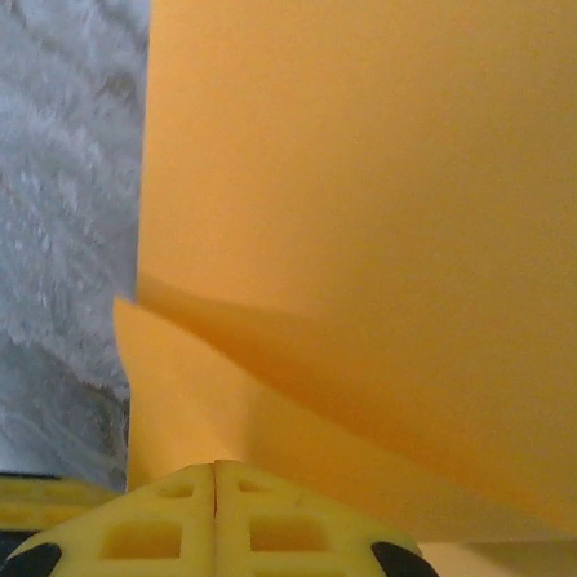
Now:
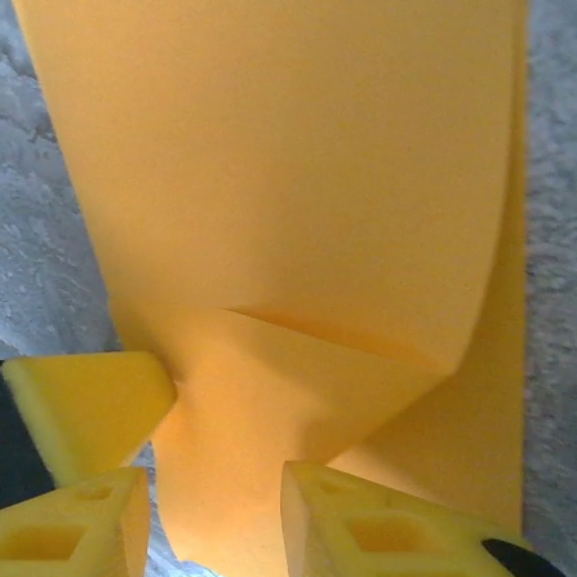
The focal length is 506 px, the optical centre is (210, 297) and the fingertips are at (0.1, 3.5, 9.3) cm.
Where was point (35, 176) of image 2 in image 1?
[84, 133]
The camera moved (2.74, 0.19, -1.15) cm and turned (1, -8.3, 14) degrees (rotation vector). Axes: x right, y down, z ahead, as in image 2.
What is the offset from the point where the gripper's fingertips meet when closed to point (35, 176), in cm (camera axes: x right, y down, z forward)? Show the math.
Same point in image 1: (84, 133)
Lens distortion: small
Without the rotation = (84, 133) rotated by (-1, 8.3, -14) degrees = (126, 173)
Disparity in x = 126 - 35 = 91 px
Pixels from centre = 126 - 210 = -84 px
Depth = (focal length * move right - pixels from centre * move ahead) / disparity = (506 * 2.74 - (-84) * (-1.15)) / 91 = (1386.44 - 96.6) / 91 = 1289.84 / 91 = 14.2 cm
Right of the camera = (x - centre x) * depth / focal length = (35 - 210) * 14.2 / 506 = -4.9 cm
Down from the camera = (y - centre y) * depth / focal length = (176 - 297) * 14.2 / 506 = -3.4 cm
Offset = (right, down, depth) - fingertips = (-4.9, -3.4, 14.2) - (0.1, 3.5, 9.3) = (-5.0, -6.9, 4.9) cm
Between the fingers? no
